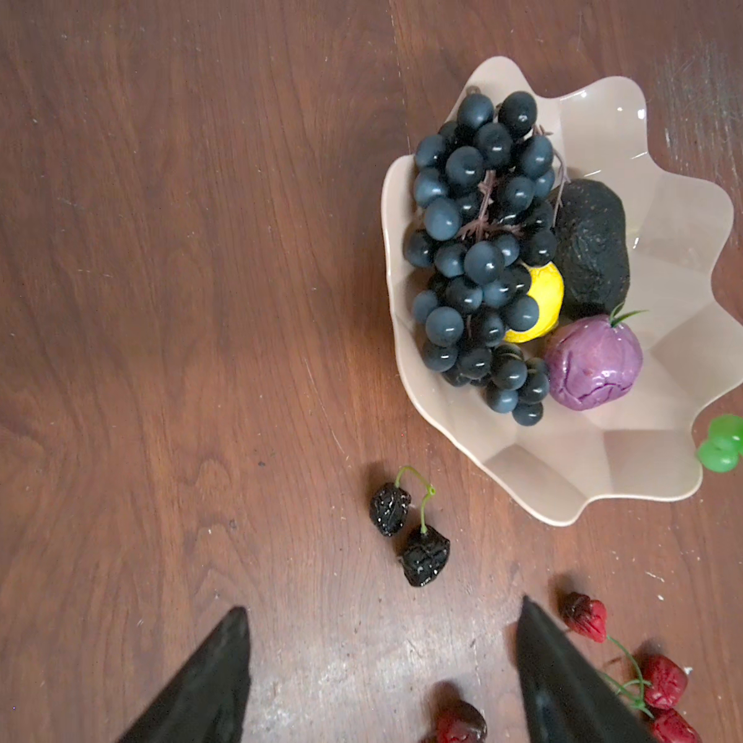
Along the tool axis, the fruit bowl at column 606, row 464 sits beyond the tool tip by 14.5 cm.
Laterally, the fruit bowl at column 606, row 464 lies away from the gripper tips by 13.7 cm to the right.
